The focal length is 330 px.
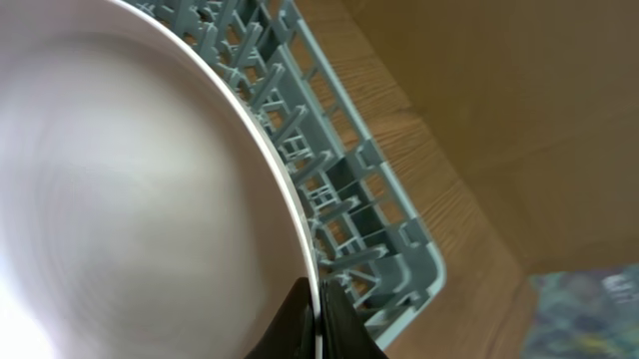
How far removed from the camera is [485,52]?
0.50 m

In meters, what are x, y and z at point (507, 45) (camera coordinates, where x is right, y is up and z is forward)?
(0.283, 0.197, 0.476)

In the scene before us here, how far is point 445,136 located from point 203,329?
1.841 ft

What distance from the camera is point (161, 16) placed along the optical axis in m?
0.37

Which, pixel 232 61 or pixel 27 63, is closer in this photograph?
pixel 27 63

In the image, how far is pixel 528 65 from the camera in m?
0.47

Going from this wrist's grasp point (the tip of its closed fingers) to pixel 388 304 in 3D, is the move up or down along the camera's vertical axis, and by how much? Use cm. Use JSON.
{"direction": "down", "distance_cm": 8.7}

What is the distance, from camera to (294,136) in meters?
0.40

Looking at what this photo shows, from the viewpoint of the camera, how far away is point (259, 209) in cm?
10.8

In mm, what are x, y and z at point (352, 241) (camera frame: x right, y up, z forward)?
(43, -75, 383)

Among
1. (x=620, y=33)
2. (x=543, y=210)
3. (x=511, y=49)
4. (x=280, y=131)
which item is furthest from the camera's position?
(x=543, y=210)

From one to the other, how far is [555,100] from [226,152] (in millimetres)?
522

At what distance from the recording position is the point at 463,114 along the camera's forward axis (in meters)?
0.56

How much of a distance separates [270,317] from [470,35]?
541 millimetres

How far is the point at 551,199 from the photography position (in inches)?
20.08

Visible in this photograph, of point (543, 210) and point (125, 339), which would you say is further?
point (543, 210)

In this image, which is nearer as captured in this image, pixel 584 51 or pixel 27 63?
pixel 27 63

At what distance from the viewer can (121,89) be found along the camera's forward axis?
0.361ft

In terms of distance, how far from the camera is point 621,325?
514 millimetres

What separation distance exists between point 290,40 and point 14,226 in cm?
32.0

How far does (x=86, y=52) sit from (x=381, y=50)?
1.911 feet

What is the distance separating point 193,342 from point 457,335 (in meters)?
0.42

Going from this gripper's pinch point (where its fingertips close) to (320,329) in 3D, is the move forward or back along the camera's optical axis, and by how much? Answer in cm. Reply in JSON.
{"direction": "back", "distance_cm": 1.9}

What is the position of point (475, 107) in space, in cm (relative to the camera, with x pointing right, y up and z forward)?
(26.5, 11.8, 53.8)

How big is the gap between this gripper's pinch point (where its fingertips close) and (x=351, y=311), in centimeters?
2.5

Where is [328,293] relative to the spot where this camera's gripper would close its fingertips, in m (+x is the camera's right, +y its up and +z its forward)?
(0.003, 0.006, -0.014)

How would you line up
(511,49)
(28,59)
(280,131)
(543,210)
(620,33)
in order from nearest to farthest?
(28,59), (280,131), (620,33), (511,49), (543,210)
